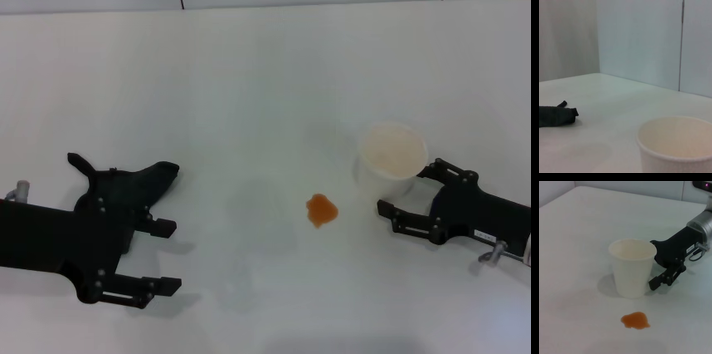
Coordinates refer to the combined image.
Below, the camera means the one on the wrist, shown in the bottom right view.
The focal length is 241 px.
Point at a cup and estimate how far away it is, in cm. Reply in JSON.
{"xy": [632, 268], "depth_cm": 37.0}
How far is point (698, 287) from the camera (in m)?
0.447
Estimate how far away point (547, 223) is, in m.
0.602
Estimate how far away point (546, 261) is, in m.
0.464
